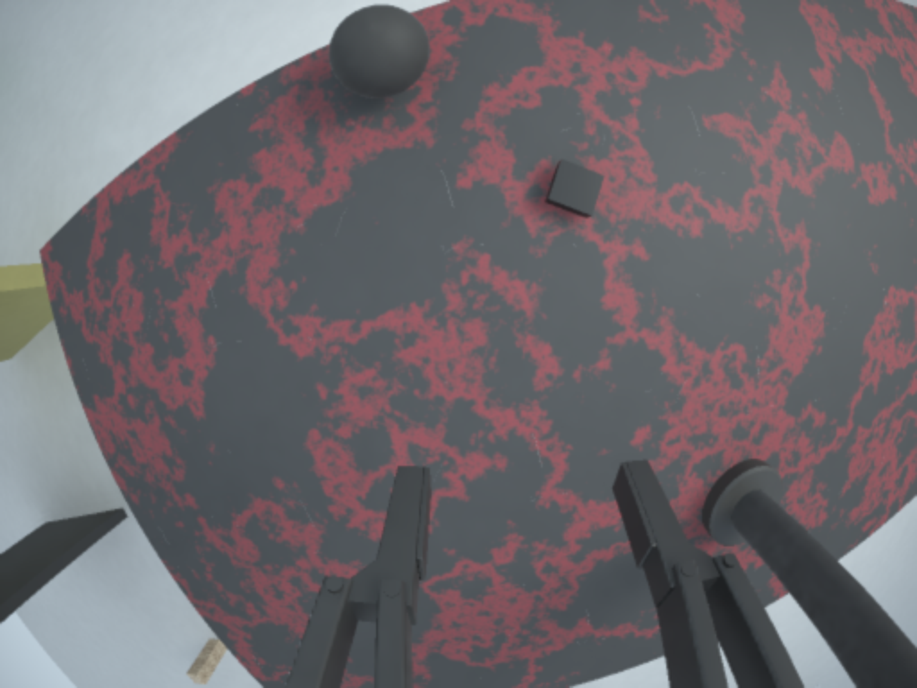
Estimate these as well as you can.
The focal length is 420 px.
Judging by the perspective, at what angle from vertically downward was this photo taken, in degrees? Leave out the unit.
10
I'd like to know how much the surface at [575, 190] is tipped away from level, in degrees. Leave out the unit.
0
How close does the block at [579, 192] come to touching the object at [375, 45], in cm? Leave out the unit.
11.4
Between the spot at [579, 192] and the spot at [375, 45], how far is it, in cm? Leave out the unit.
16.7
